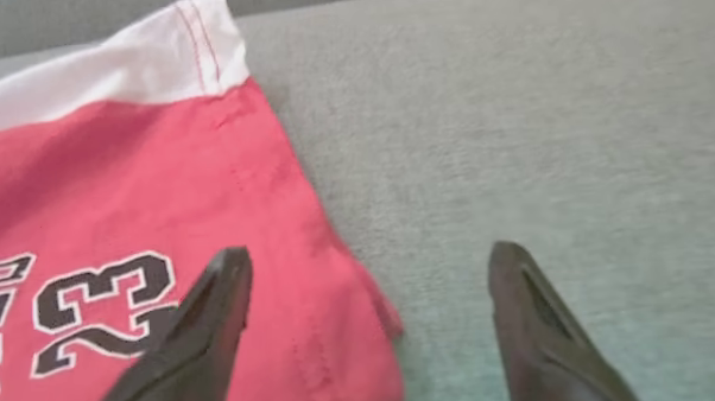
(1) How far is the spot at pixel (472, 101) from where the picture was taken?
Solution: 0.192m
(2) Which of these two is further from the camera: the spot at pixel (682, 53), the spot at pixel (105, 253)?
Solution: the spot at pixel (682, 53)
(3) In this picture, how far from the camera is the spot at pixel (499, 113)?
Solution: 0.186m
